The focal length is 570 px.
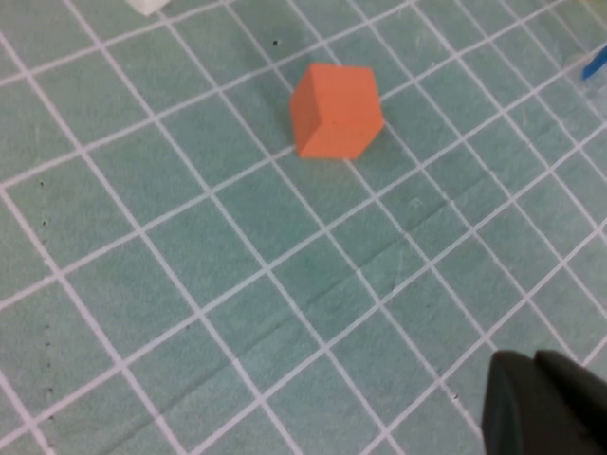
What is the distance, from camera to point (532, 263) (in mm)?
349

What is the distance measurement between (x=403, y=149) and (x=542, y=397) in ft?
0.877

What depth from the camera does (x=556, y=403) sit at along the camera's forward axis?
9.1 cm

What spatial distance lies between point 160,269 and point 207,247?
0.083 feet

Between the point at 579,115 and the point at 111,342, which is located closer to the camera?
the point at 111,342

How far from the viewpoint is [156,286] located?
0.267 m

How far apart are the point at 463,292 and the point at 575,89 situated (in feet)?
0.667

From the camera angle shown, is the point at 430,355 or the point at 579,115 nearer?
the point at 430,355

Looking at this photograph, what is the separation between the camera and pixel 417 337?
30.3cm

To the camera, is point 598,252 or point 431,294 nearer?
point 431,294

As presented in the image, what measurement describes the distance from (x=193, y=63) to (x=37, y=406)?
191 mm

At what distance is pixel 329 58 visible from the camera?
353mm

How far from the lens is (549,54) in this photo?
1.404 feet

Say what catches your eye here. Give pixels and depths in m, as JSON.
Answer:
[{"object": "orange cube", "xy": [335, 110], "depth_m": 0.290}]

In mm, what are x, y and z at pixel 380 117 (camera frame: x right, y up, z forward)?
(44, 62, 300)

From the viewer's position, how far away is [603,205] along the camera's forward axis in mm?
389

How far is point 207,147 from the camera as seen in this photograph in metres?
0.302

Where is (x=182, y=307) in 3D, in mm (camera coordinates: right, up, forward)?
(-53, -34, 267)
